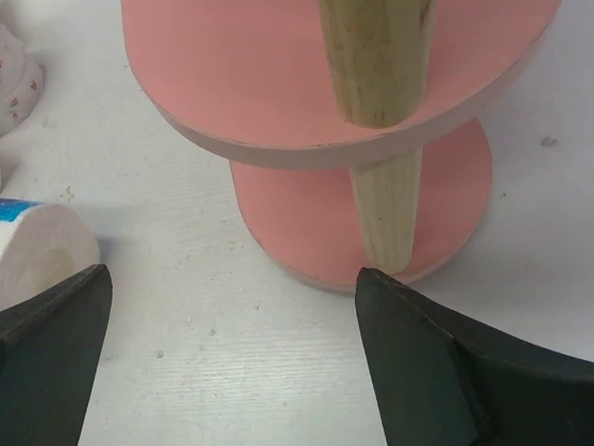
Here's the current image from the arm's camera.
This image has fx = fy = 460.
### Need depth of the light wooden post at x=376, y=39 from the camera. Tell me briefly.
121 millimetres.

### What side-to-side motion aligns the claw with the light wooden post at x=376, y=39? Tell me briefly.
Close to 39 millimetres right.

